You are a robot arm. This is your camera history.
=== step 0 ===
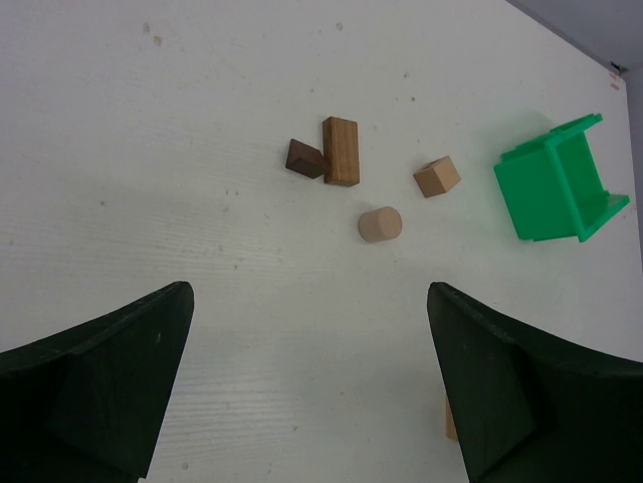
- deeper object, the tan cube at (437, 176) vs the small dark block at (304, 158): The tan cube.
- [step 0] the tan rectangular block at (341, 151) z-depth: 35.0 cm.
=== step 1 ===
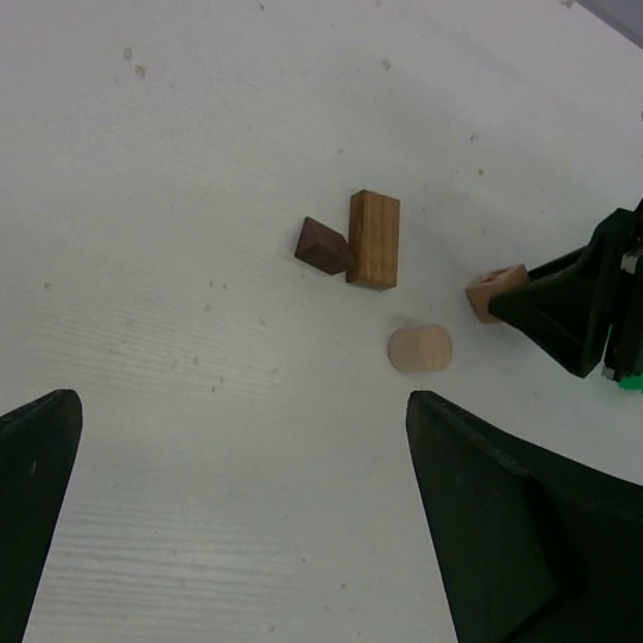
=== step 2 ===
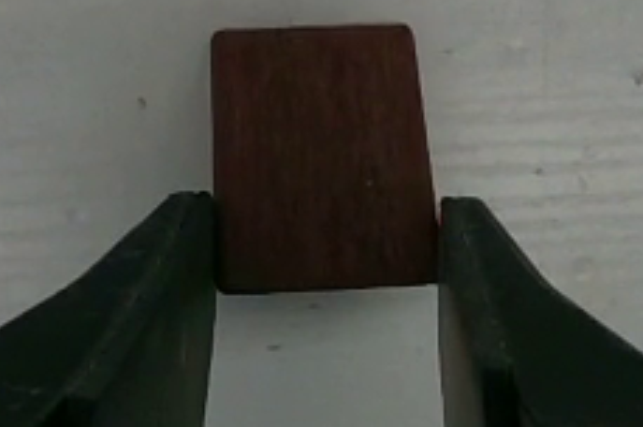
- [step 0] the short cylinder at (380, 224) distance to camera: 34.6 cm.
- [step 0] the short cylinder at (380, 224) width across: 3.9 cm.
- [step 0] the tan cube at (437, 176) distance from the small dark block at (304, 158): 14.4 cm.
